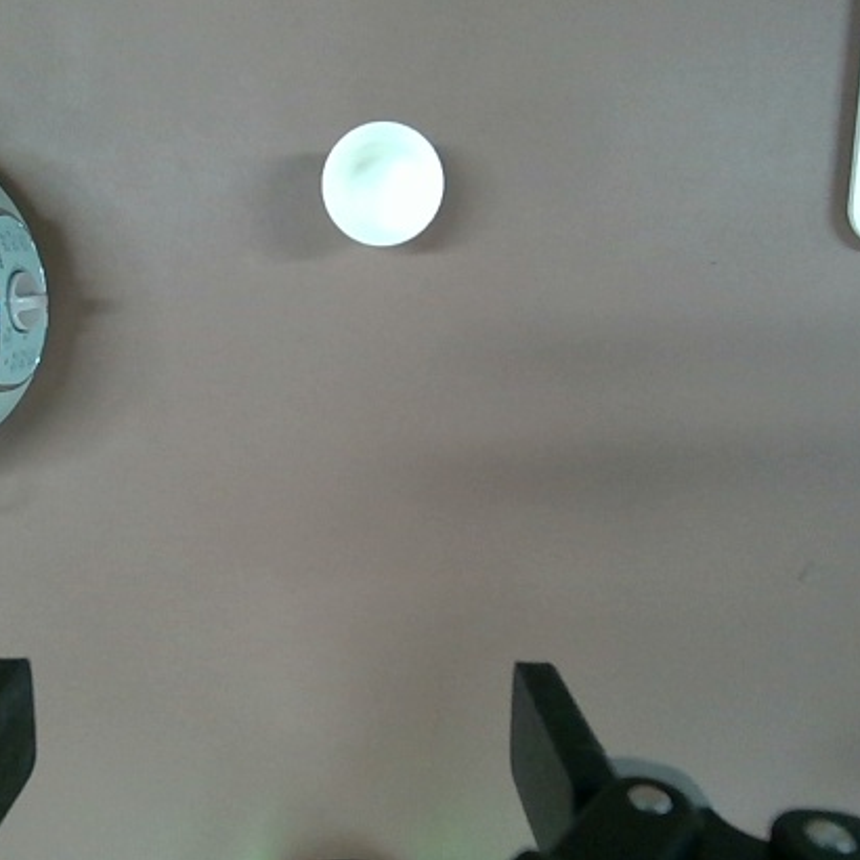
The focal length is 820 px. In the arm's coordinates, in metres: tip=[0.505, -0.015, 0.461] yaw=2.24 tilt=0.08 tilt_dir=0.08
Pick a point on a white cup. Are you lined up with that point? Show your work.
White cup: at (384, 170)
Spot straight below the gripper: (335, 388)
Gap right in the picture ≈ 0.036 m
Gap up in the picture ≈ 0.152 m
Picture right, in the arm's axes = (cos(yaw), sin(yaw)) = (cos(2.24), sin(2.24)) = (-0.620, 0.784)
Picture up, in the arm's axes = (-sin(yaw), cos(yaw)) = (-0.784, -0.620)
Move = gap right × picture right + gap up × picture up = 0.036 × (-0.620, 0.784) + 0.152 × (-0.784, -0.620) = (-0.141, -0.066) m
Target = tip + move = (0.505, -0.015) + (-0.141, -0.066) = (0.364, -0.081) m
Length of the move = √((-0.141)² + (-0.066)²) = 0.156 m
Lined up (within 0.02 m)? 0.156 ≥ 0.02, so no
